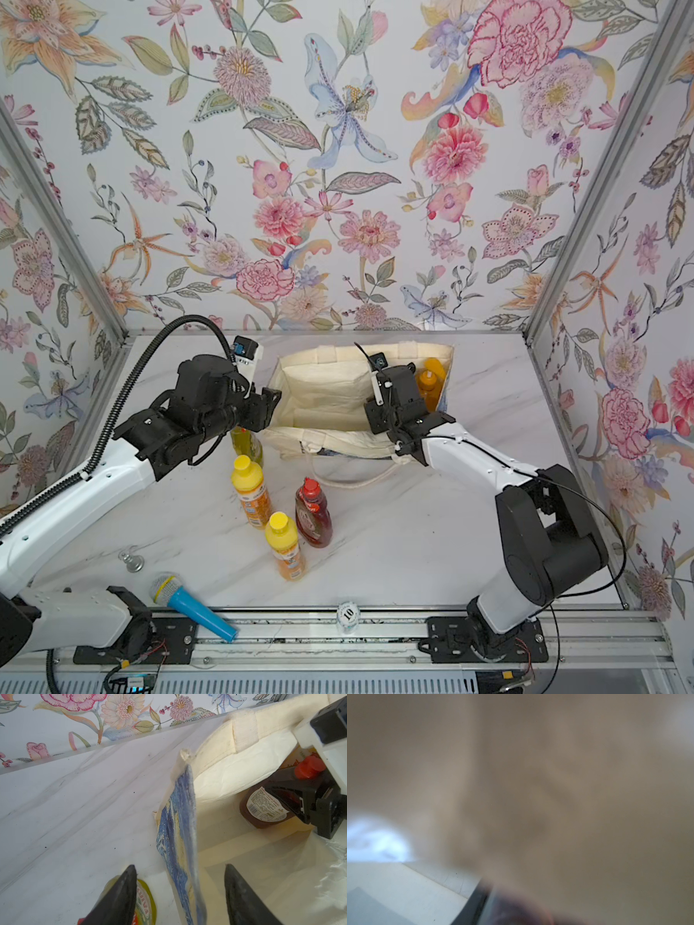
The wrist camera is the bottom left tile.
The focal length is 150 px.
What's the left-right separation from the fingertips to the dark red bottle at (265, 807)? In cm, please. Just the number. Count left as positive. -15.9
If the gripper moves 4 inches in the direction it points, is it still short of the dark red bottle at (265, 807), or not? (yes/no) Yes.
